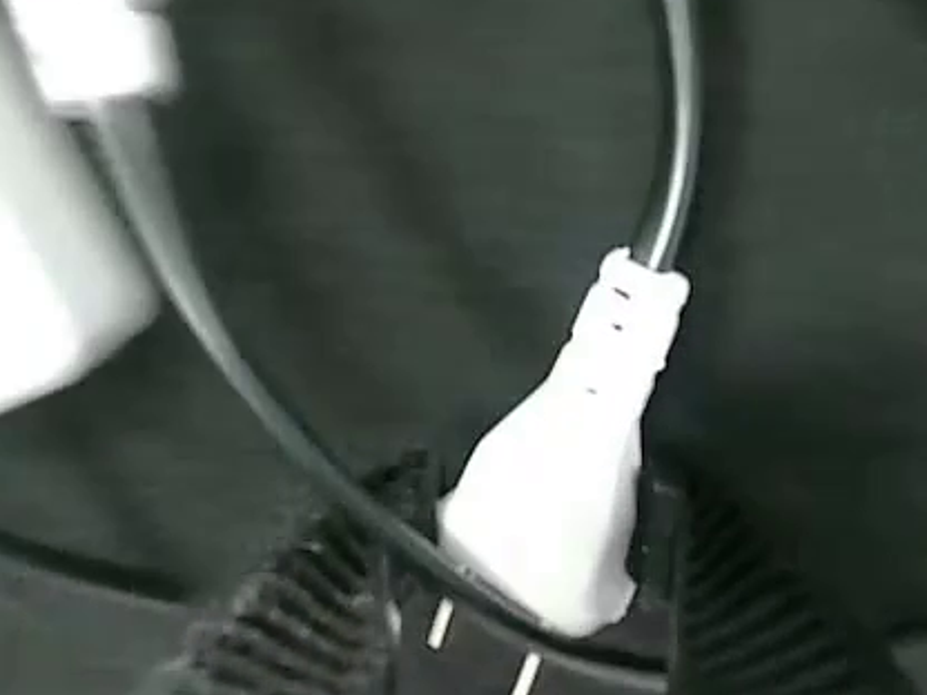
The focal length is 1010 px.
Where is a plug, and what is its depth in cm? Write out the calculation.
Location: (540, 513)
Endpoints: (508, 596), (676, 328)
Apparent size = sqrt((676 - 508)^2 + (596 - 328)^2) = 316 px
Physical size ≈ 3.7 cm
Depth = focal length * physical size / apparent size = 1010 * 3.7 / 316 = 11.8 cm
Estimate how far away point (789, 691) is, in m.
0.091
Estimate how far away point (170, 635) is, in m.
0.142
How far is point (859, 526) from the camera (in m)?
0.131
